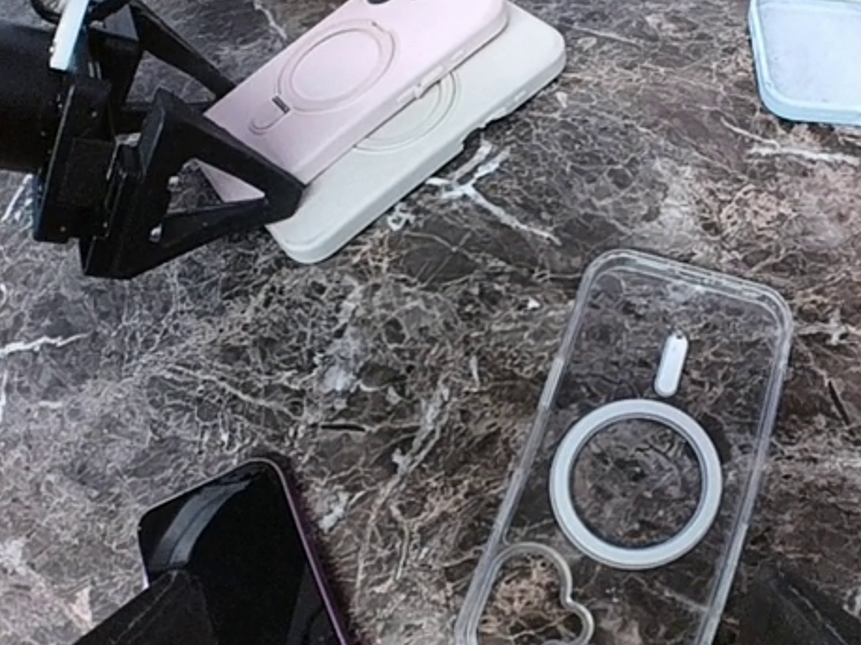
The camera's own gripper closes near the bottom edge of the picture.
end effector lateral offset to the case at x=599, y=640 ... Right: 0.038 meters.
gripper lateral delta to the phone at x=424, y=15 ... Left: 0.024 meters.
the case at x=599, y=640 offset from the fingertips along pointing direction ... 0.052 meters.
